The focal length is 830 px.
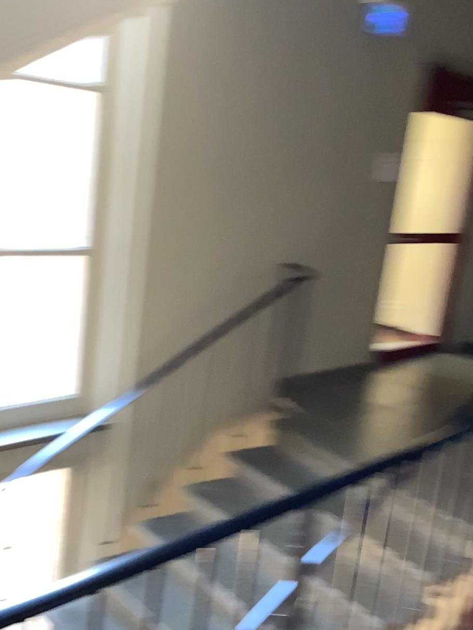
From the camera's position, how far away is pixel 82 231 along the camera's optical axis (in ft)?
14.9

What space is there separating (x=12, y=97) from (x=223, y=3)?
133 cm

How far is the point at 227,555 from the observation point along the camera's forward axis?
176 inches

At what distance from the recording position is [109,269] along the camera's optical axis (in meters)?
4.73

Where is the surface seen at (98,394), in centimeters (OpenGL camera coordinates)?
(-81, -47, -485)

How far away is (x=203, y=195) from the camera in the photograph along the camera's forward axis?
4.82m

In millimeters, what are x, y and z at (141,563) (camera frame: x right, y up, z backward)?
(-528, -1377, -4564)

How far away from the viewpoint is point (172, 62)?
14.8ft

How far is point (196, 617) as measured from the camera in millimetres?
4207

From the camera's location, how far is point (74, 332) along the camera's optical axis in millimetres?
4688

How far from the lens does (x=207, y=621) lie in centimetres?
416

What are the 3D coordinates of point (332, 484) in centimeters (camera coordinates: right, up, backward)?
(54, -96, -469)

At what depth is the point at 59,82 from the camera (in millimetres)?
4228
